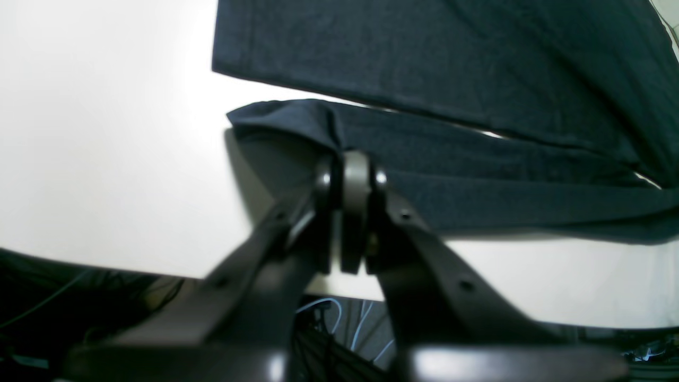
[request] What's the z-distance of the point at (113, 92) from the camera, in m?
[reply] 0.142 meters
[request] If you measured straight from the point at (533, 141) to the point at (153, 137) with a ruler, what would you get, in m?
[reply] 0.265 meters
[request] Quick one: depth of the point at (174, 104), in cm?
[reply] 15.1 centimeters
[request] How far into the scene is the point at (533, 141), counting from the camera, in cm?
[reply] 23.3 centimeters
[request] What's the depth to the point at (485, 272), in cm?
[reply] 18.5 centimeters
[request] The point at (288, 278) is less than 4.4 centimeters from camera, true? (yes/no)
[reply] no
